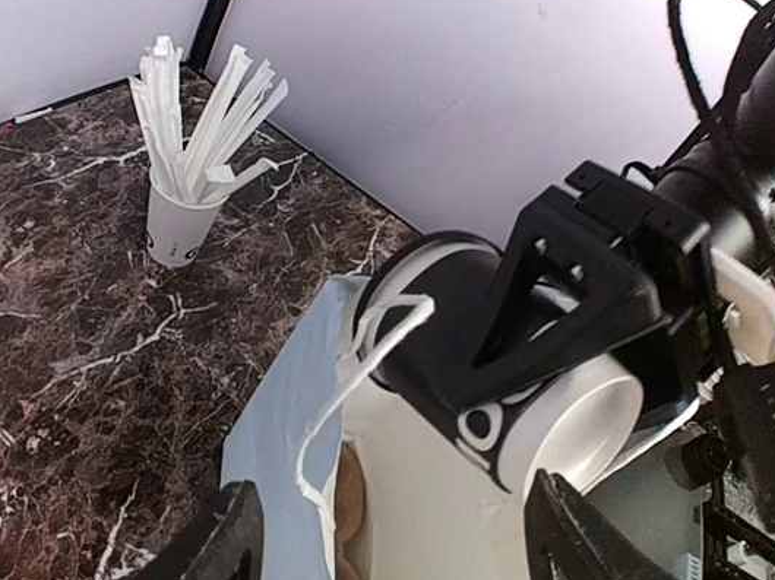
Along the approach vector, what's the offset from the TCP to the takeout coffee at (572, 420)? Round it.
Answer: 5 cm
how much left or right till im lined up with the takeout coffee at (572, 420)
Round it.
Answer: Right by 6 cm
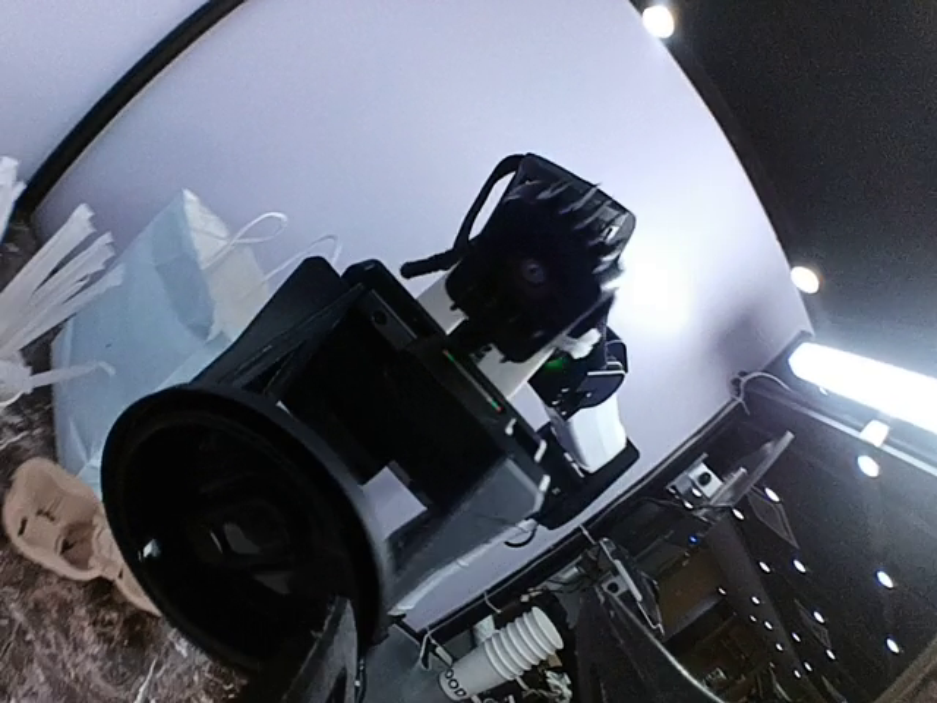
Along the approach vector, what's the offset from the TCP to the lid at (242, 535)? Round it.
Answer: 3 cm
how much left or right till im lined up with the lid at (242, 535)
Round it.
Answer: Left by 6 cm
